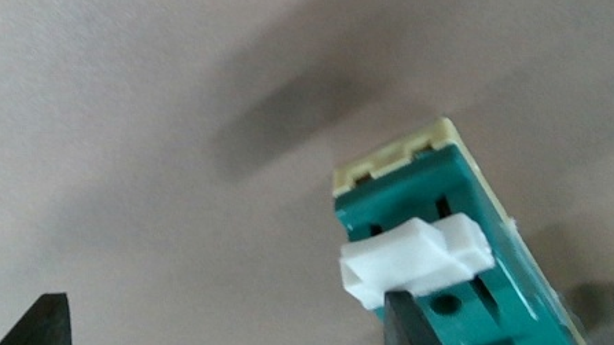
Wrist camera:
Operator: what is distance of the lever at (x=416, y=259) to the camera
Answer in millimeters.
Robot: Its depth is about 142 mm.
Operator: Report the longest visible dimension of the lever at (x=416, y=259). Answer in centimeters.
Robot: It's about 4.1 cm long.
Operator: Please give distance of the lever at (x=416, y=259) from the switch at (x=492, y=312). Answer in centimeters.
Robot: approx 3.1 cm
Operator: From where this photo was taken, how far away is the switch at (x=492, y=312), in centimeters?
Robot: 15.0 cm or so.
